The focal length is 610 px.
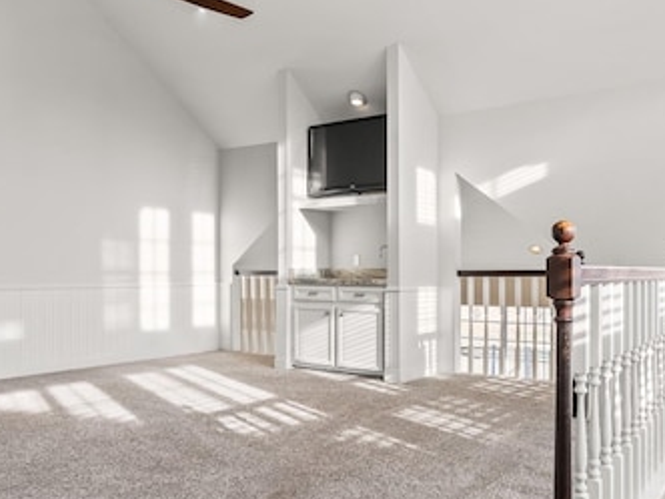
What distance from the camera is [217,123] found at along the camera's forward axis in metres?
6.71

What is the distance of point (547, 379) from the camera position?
4.71m

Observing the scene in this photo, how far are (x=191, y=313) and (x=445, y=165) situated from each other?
321cm

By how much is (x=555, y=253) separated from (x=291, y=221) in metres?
4.38

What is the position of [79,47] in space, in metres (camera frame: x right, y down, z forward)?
(-2.19, -1.78, 5.94)

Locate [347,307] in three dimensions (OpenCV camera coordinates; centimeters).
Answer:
(15, 50, 518)

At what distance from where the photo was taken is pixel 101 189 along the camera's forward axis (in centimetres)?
603

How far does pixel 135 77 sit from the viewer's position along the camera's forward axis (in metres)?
6.34

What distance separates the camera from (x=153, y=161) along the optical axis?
646 centimetres

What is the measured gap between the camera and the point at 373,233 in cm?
618

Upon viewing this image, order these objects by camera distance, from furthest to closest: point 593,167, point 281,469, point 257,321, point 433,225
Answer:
point 257,321, point 433,225, point 593,167, point 281,469

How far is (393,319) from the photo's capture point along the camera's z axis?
15.8ft

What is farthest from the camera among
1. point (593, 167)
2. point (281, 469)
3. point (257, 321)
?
point (257, 321)

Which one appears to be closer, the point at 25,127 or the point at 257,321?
the point at 25,127

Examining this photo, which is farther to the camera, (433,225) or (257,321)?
(257,321)

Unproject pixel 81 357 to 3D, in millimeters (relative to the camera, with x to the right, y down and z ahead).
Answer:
(-2225, 992, 5884)

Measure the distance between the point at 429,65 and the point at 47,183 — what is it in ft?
11.1

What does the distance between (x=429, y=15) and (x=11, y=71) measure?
135 inches

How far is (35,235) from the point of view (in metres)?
5.60

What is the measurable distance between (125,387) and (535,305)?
3254mm

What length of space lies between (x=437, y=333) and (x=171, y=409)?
7.54 feet

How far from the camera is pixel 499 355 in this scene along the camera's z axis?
16.5ft

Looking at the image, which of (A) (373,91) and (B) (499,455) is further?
(A) (373,91)
